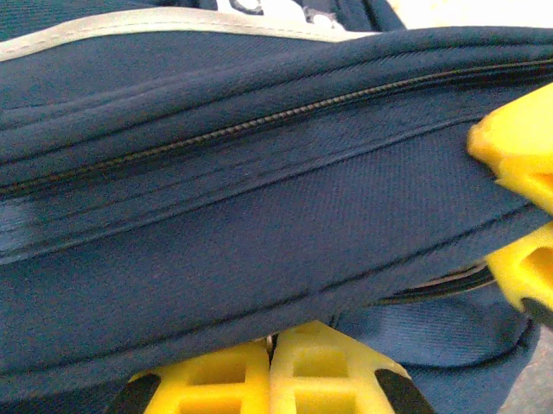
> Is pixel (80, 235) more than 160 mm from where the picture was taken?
no
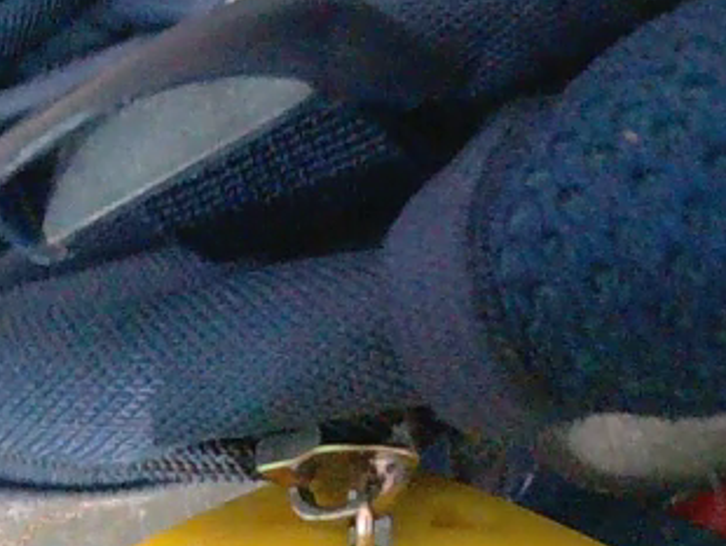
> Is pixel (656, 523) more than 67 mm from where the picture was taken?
yes
